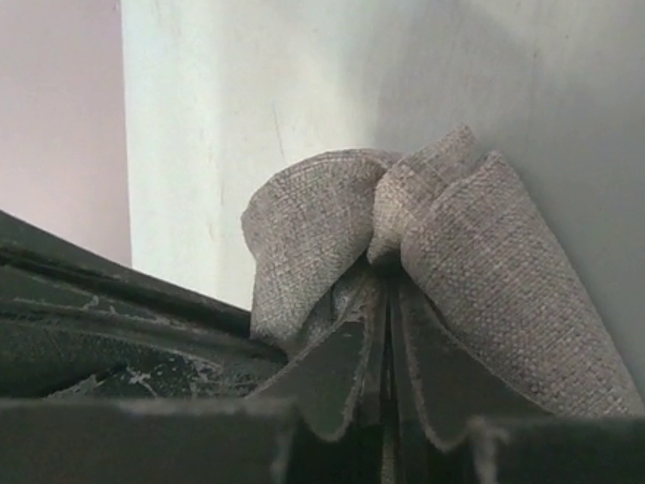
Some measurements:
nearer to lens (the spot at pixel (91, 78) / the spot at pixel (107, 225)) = spot at pixel (91, 78)
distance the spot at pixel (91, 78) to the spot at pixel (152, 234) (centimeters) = 14.9
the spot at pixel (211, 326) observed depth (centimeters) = 13.4
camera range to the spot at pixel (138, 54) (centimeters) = 38.5
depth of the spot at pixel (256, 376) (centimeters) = 13.3
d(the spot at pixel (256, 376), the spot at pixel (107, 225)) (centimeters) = 48.3
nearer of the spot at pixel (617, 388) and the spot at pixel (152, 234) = spot at pixel (617, 388)
